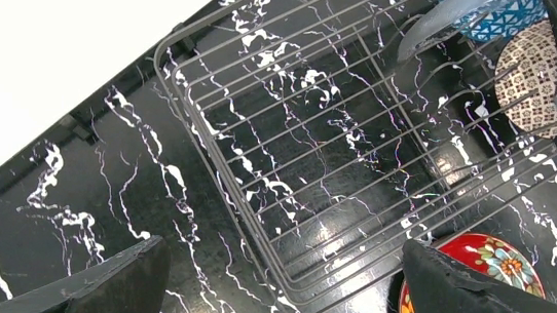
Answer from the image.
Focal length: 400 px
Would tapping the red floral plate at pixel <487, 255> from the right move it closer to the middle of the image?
yes
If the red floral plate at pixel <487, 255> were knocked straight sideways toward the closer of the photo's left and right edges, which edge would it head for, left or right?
right
